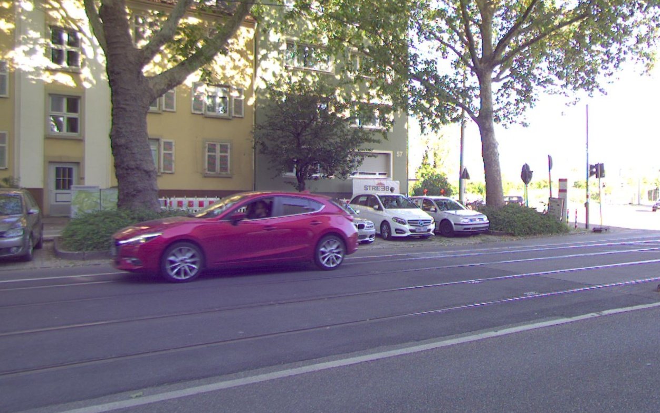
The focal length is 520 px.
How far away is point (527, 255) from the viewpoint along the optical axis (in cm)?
1130

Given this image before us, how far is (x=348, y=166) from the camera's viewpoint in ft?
102

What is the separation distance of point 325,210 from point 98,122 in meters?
18.8

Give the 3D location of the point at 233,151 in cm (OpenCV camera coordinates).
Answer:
(-501, -282, 2808)

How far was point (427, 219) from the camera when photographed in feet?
58.2

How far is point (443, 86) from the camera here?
747 inches

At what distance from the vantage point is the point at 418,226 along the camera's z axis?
1750 cm

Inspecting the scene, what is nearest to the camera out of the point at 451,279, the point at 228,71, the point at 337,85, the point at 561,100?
the point at 451,279

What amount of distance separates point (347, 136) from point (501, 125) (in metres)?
8.02

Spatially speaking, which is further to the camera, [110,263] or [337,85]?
[337,85]

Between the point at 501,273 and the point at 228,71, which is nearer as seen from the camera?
the point at 501,273

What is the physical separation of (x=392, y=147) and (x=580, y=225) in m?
13.1

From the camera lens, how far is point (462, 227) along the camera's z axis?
1863 cm

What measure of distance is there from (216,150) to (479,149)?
1355cm

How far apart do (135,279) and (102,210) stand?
6.54m

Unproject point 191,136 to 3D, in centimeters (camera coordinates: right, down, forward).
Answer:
(-696, -343, 2711)

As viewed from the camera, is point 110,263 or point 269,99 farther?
point 269,99

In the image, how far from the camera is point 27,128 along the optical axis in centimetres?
2381

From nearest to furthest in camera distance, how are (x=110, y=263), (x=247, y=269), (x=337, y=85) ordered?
(x=247, y=269) < (x=110, y=263) < (x=337, y=85)

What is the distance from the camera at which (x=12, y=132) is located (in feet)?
77.8

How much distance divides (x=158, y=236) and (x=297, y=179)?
1798cm

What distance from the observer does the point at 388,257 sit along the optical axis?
11.1 m

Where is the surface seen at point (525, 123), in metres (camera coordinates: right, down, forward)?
(9.75, -3.94, 24.92)
